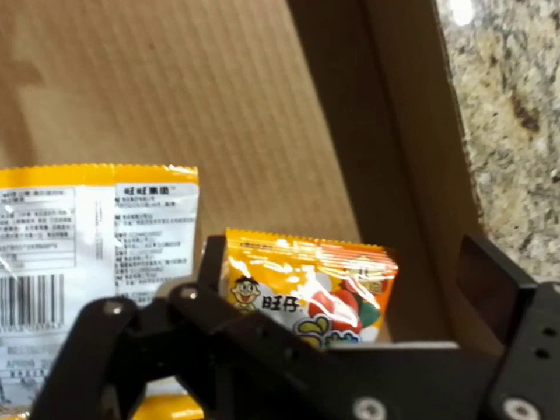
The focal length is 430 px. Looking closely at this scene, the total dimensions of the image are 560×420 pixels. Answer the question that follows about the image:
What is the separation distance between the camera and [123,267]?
0.174 m

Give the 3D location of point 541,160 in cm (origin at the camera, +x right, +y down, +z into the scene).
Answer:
(15.5, -3.0, 26.0)

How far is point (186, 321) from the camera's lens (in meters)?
0.105

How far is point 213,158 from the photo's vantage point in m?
0.193

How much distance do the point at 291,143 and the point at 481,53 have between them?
0.119m

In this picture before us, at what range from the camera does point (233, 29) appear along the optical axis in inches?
7.34

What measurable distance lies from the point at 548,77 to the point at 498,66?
37 millimetres

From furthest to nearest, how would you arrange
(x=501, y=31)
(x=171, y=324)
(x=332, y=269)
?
(x=501, y=31) → (x=332, y=269) → (x=171, y=324)

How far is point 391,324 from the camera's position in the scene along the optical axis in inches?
9.48

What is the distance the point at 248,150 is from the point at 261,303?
7.0 cm

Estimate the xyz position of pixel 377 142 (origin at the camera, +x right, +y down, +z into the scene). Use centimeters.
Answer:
(4.9, -3.5, 21.9)

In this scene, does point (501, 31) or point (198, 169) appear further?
point (501, 31)

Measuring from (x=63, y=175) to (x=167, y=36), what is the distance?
0.234 ft

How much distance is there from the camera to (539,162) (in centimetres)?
26.0

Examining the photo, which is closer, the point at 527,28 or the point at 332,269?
the point at 332,269

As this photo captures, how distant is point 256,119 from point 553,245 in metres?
0.210

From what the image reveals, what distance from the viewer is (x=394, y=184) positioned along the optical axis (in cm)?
22.7

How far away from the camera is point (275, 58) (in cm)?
19.5

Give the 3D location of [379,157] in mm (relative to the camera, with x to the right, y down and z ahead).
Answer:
(51, -27, 221)

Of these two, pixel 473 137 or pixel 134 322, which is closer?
pixel 134 322

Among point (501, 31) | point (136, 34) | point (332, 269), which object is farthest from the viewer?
point (501, 31)

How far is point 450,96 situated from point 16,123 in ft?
0.579

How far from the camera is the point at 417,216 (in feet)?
0.771
